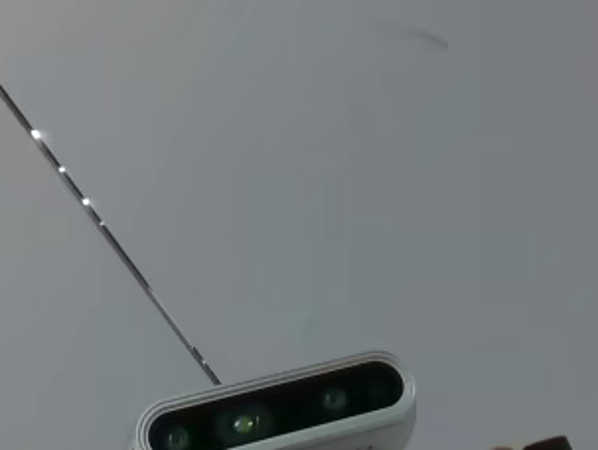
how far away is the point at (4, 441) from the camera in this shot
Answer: Around 72.4 cm.
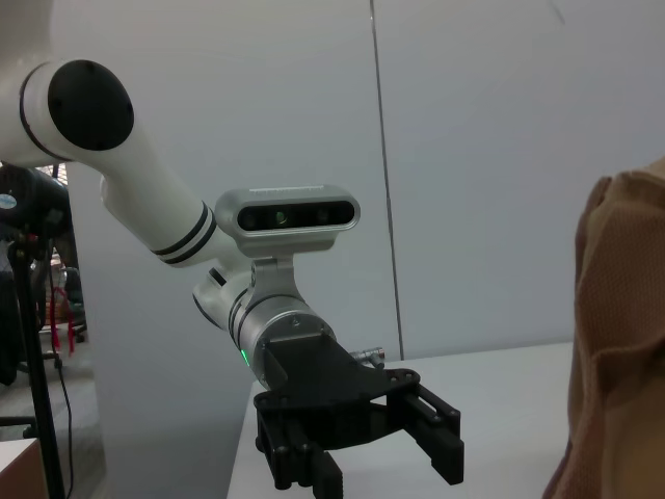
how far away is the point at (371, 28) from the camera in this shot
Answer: Around 78.6 cm.
